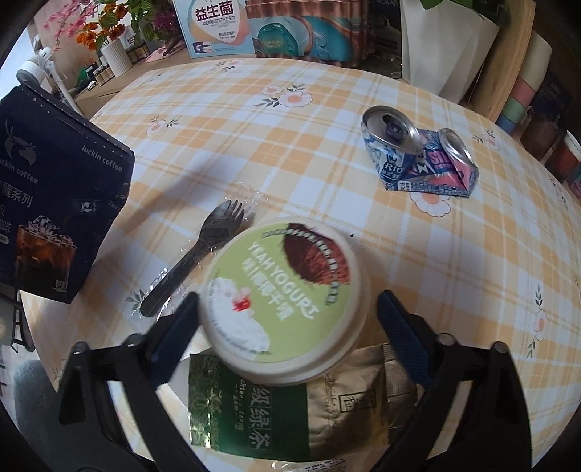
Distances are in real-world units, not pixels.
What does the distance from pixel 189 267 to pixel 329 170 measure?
125mm

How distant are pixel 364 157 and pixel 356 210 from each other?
0.184 ft

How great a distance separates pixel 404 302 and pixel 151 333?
134 mm

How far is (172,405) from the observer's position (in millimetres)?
96

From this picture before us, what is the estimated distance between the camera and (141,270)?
0.458 ft

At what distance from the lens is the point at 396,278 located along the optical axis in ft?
0.417

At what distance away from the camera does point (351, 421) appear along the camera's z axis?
0.071m

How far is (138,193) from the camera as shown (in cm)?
17.4

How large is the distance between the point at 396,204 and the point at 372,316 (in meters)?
0.083

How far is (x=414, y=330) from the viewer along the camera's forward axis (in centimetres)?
7.2

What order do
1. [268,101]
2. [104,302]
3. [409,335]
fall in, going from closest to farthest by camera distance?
[409,335] → [104,302] → [268,101]

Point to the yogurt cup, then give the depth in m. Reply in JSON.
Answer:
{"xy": [283, 301], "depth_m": 0.093}

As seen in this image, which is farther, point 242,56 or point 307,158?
point 242,56

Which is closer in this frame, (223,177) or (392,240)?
(392,240)

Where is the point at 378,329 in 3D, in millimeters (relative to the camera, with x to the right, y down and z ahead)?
(50, 56, 114)

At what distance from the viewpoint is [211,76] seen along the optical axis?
0.281 meters

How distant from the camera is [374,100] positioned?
216 millimetres

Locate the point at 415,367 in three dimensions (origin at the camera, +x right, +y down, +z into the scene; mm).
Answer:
(47, 51, 63)
